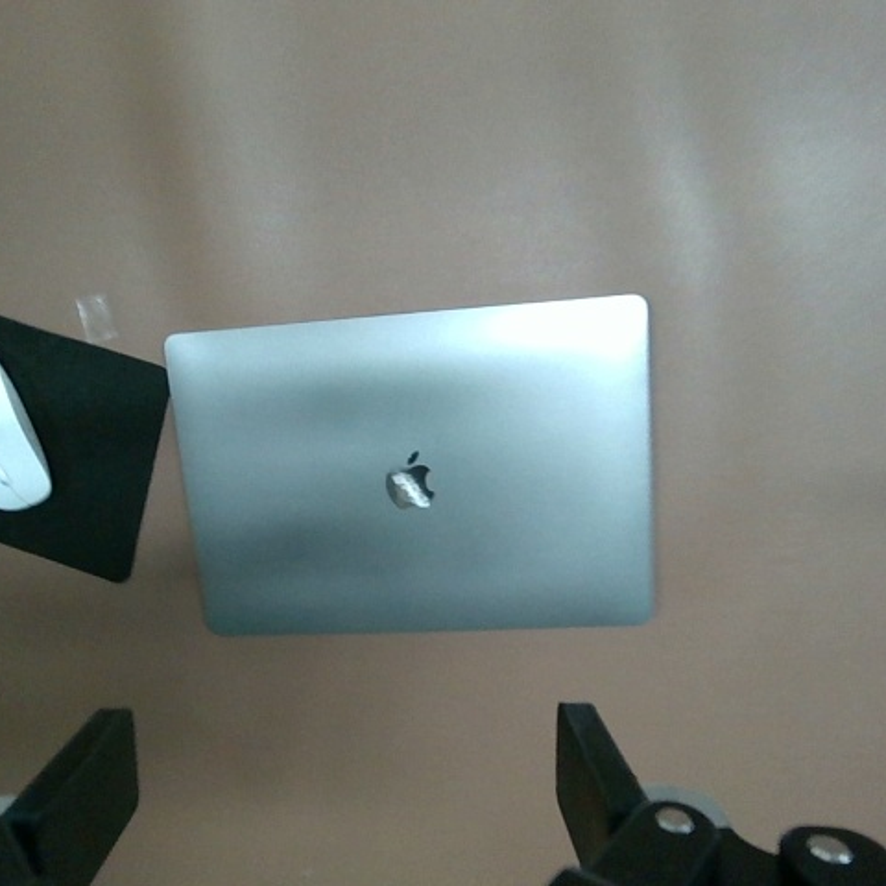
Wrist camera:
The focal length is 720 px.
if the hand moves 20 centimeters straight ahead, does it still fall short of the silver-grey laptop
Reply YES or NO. YES.
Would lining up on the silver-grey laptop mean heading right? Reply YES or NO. YES.
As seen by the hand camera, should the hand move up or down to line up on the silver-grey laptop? Up.
